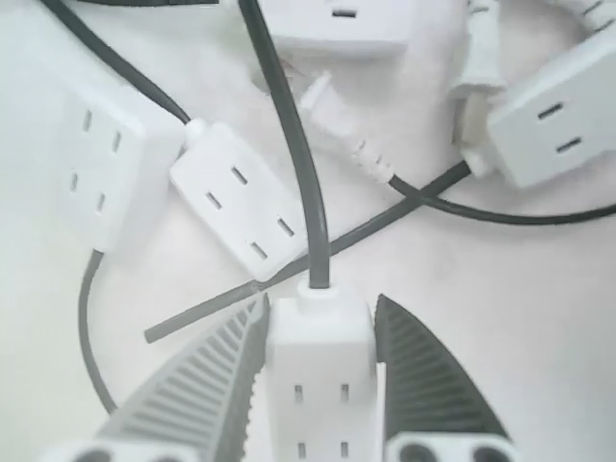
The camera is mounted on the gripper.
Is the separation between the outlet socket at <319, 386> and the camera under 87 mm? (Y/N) N
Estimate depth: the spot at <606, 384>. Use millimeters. 162
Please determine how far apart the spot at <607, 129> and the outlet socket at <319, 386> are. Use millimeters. 107
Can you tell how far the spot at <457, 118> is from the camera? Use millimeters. 135
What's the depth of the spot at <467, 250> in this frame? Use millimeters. 155
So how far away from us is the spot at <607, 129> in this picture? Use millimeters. 122
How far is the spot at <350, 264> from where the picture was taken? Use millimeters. 161
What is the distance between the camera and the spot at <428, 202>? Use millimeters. 146
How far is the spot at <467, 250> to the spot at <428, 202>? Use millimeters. 25
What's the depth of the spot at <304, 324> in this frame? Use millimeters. 110
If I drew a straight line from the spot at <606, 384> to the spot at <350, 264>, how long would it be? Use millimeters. 105
